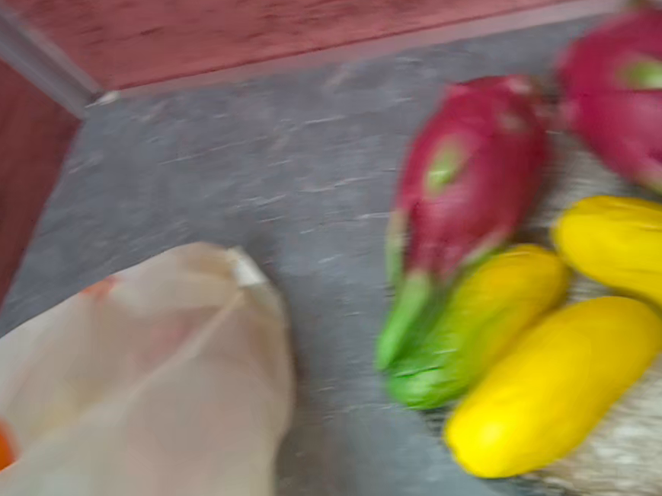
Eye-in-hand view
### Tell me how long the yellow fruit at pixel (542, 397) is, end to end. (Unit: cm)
Around 11.8 cm, longest side.

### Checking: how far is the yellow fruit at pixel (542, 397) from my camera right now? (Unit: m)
The camera is 0.259 m from the yellow fruit at pixel (542, 397).

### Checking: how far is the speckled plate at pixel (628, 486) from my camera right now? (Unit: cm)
Roughly 27.0 cm.

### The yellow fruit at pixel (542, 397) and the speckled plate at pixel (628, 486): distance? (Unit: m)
About 0.069 m apart.

